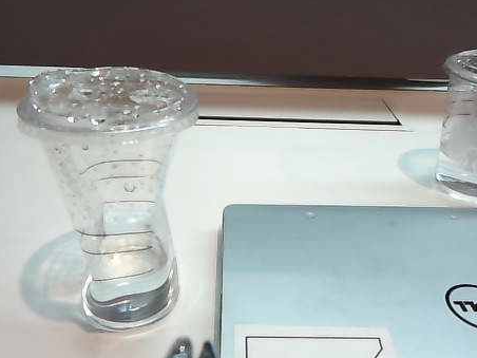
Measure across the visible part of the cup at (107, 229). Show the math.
True size ≈ 16.2 cm
Edge pixels: (107, 68), (107, 328)
Size in the image = 328 - 68 = 260 px
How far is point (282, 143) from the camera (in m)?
0.559
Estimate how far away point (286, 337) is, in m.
0.281
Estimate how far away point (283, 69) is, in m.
0.717
